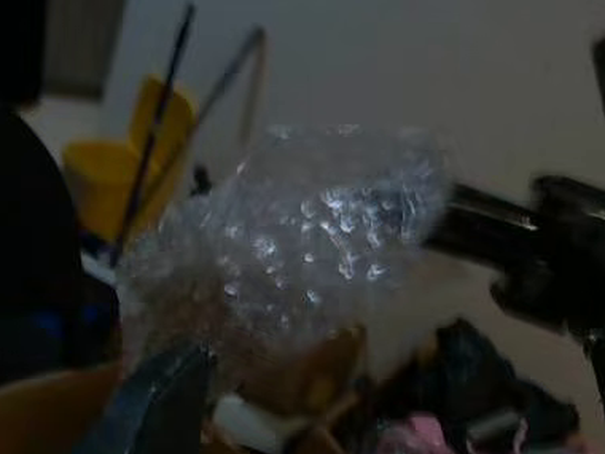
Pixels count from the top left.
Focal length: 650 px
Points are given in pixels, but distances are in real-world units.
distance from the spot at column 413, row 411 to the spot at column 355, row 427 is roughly 89mm
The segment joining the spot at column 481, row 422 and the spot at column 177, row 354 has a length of 846mm.
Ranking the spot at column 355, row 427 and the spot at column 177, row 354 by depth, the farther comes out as the spot at column 355, row 427.
